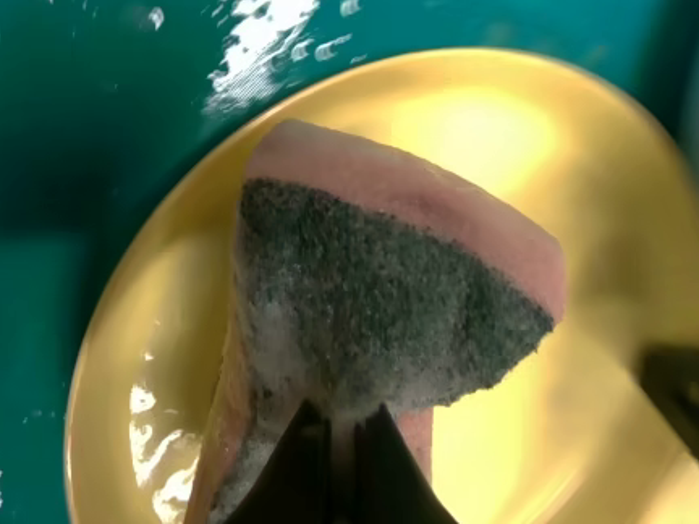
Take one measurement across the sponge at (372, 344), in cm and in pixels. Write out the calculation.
Actual size ≈ 5.4 cm
Edges: (232, 321), (511, 368)
Size in the image = √((511 - 232)² + (368 - 321)²) = 283 px
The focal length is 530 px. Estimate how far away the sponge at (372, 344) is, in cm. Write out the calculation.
Distance = focal length × actual size / size in the image = 530 × 5.4 / 283 = 10.1 cm
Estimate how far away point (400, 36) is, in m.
0.134
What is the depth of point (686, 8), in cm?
15.9
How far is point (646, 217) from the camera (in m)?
0.164
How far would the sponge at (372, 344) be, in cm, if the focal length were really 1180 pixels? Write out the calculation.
Distance = focal length × actual size / size in the image = 1180 × 5.4 / 283 = 22.5 cm
